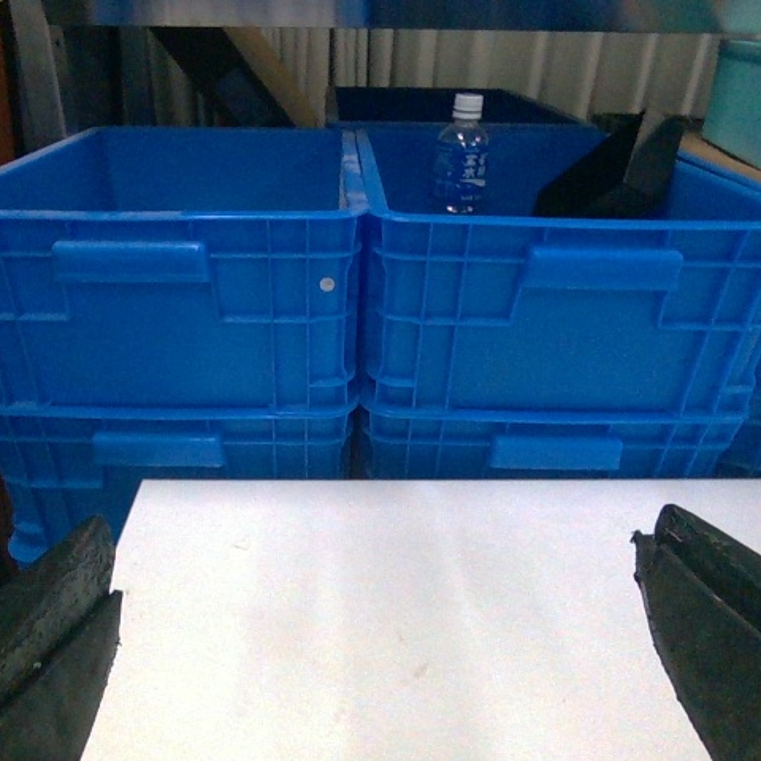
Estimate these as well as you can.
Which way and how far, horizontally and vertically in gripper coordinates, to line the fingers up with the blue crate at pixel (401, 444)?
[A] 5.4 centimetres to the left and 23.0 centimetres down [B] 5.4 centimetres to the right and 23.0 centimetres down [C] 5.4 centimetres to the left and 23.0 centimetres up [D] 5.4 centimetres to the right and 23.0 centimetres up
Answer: [B]
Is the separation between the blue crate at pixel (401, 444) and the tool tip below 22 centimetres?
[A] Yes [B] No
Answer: [B]
